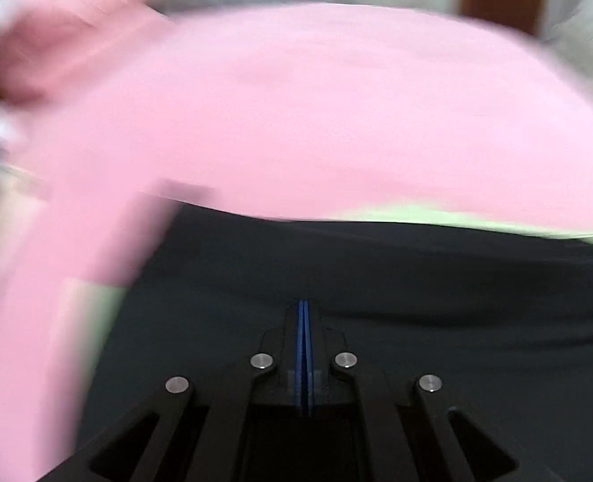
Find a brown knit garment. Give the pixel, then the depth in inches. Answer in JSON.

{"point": null, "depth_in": null}

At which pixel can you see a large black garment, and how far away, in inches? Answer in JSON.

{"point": [397, 288], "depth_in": 4.7}

